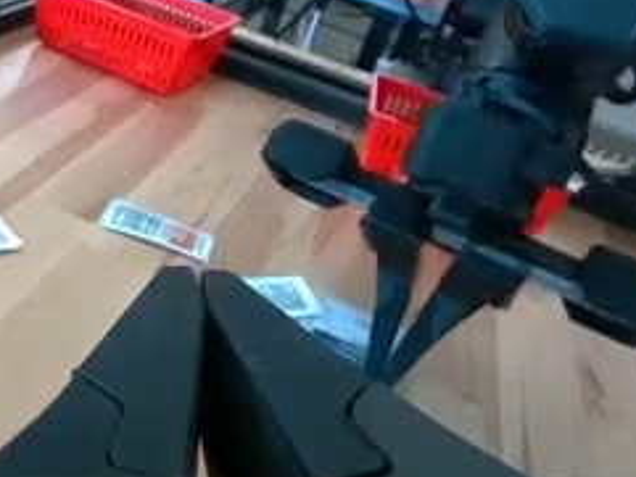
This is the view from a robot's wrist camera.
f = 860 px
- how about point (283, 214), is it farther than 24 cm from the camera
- yes
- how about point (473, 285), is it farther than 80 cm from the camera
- no
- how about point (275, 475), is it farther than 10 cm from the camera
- no
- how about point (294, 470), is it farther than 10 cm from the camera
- no
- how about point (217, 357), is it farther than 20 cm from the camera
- no
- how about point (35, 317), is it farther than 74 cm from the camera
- no
